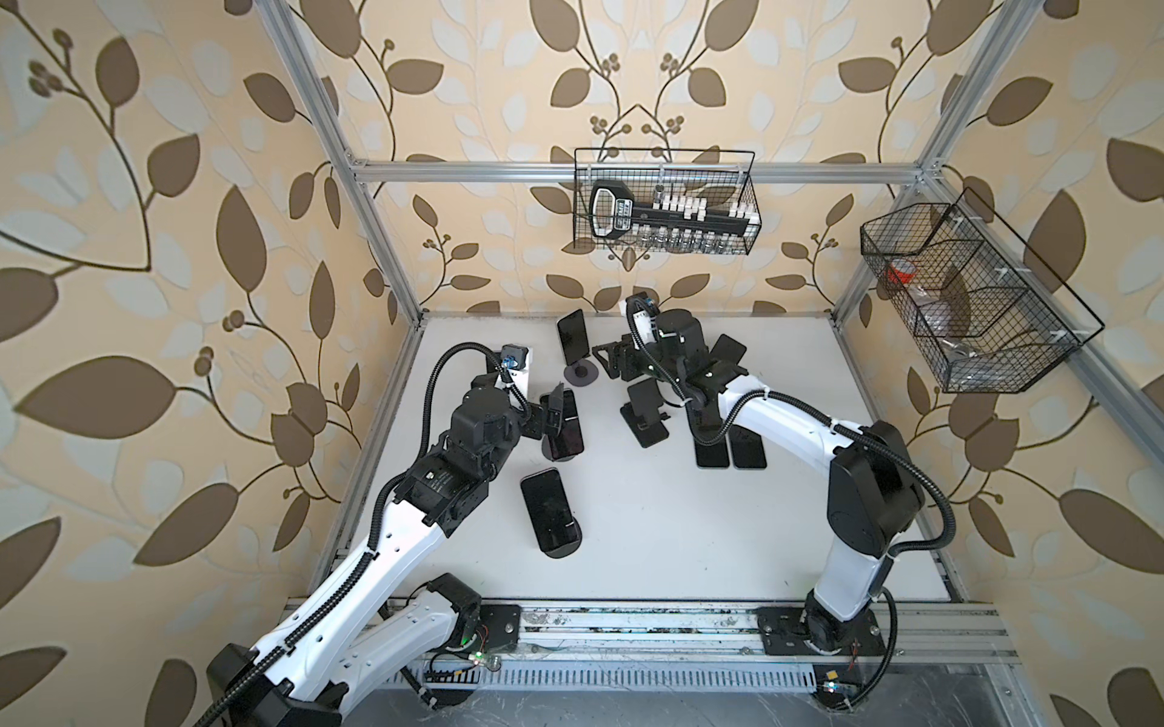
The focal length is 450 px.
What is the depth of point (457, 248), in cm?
110.3
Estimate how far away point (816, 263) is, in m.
1.14
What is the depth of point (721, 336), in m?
1.02
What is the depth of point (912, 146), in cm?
90.8
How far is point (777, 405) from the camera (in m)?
0.57
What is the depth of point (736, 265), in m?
1.14
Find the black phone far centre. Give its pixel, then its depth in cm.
(571, 320), 97.6 cm
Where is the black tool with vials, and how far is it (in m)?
(673, 220), 0.856 m
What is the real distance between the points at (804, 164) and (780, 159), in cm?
5.4
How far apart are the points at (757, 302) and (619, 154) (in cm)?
56.6
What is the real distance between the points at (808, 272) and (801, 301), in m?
0.10
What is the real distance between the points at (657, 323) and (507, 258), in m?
0.59
